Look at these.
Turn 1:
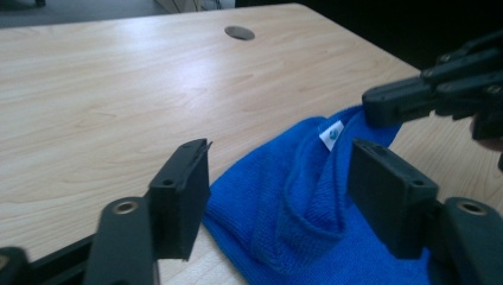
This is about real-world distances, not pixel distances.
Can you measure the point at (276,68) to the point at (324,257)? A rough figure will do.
about 26 centimetres
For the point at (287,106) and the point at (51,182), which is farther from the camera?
the point at (287,106)
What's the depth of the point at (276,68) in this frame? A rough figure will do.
about 36 centimetres
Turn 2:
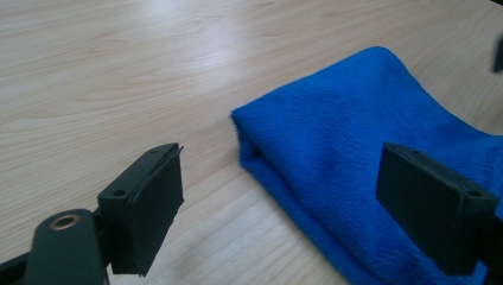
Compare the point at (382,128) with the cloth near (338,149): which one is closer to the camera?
the cloth near (338,149)
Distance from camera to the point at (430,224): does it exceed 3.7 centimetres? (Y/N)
Y
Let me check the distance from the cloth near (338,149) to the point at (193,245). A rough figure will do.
about 9 centimetres
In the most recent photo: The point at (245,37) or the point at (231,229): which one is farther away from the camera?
the point at (245,37)
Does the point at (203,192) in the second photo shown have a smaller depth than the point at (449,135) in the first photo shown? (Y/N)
Y
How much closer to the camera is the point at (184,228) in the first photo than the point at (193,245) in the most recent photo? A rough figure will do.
6 centimetres
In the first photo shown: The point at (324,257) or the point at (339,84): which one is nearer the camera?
the point at (324,257)
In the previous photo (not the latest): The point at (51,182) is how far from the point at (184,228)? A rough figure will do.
about 16 centimetres
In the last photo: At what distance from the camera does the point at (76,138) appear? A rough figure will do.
about 16 centimetres
